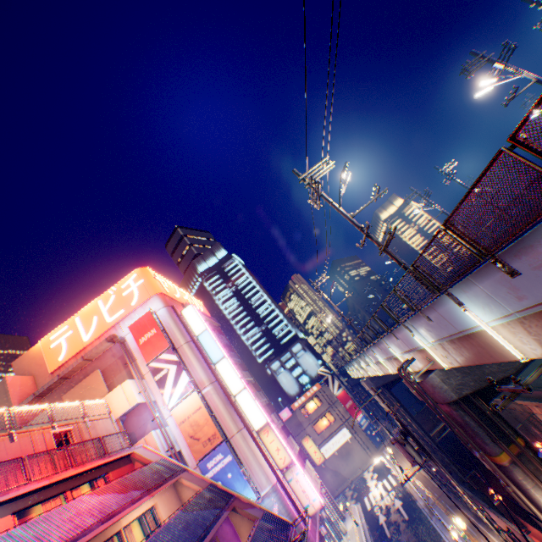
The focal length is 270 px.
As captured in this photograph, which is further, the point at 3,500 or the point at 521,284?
the point at 3,500

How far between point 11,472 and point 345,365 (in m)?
41.9

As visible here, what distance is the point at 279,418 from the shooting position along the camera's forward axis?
34.5 metres

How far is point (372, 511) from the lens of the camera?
28.1 metres

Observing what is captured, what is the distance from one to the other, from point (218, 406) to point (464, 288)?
21.3 meters

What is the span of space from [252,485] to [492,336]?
20.5 metres

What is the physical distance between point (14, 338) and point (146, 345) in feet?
138

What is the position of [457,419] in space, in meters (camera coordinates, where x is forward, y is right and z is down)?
(13.25, 9.13, 7.27)

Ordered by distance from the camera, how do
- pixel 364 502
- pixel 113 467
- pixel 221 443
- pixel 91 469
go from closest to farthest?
pixel 91 469 < pixel 113 467 < pixel 221 443 < pixel 364 502

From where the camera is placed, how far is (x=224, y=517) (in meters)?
14.7

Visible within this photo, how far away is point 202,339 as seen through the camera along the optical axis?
27125 millimetres

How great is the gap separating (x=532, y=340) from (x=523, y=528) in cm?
2824

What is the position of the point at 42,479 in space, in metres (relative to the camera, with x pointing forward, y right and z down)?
(12.53, -10.55, 9.65)

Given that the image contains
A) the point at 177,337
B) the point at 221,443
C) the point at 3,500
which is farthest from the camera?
the point at 177,337

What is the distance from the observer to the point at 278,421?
109ft

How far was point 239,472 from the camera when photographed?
2009 centimetres

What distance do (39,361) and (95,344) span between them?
621cm

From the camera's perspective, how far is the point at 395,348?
1648cm

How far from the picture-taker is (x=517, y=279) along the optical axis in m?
5.88

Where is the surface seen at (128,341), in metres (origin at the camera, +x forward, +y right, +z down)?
(26.56, -13.99, 6.93)

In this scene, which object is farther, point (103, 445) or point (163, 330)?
point (163, 330)

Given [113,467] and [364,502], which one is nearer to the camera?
[113,467]

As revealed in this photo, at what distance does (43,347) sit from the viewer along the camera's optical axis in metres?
27.8
